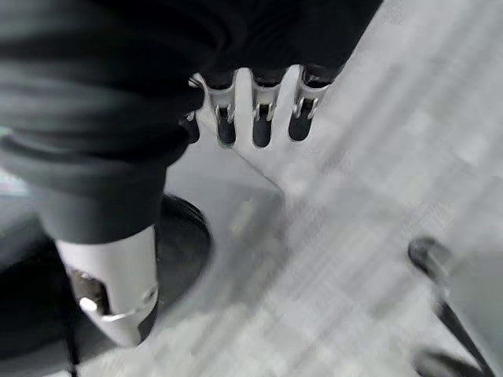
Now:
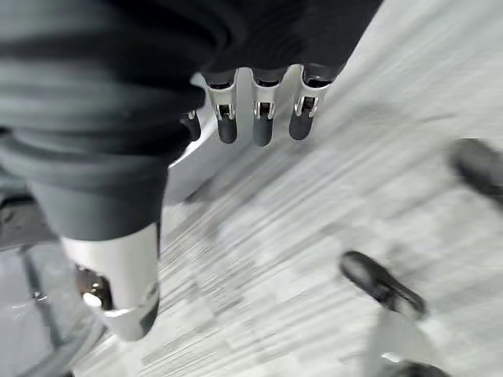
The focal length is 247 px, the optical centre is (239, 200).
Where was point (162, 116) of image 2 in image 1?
on the gripper
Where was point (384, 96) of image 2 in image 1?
[332, 214]
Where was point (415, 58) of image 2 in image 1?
[344, 184]
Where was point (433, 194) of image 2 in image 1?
[397, 288]
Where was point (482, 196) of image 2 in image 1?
[436, 285]
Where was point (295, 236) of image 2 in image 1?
[300, 341]
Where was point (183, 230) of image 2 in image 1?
[206, 346]
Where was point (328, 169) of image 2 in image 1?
[309, 275]
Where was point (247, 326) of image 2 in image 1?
out of view
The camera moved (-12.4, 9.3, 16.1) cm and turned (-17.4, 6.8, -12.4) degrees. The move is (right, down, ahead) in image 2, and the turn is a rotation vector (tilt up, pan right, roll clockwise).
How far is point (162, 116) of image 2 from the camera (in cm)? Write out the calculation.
In image 1: it moves with the camera, so can't triangulate
Depth by eye ≈ 5.3 cm
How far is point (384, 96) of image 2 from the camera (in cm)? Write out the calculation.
In image 1: (332, 214)
Lens distortion: small
With the camera's turn undone = (332, 214) rotated by (17.4, -6.8, 12.4) degrees = (304, 156)
Shift in x = 304 − 384 = -80 px
Pixels from centre = 304 − 239 = 65 px
Depth = (focal length × move right − pixels from centre × move ahead) ÷ shift = (247 × (-12.4) − 65 × 16.1) ÷ (-80) = (-3062.8 − 1046.5) ÷ (-80) = -4109.3 ÷ (-80) = 51.4 cm
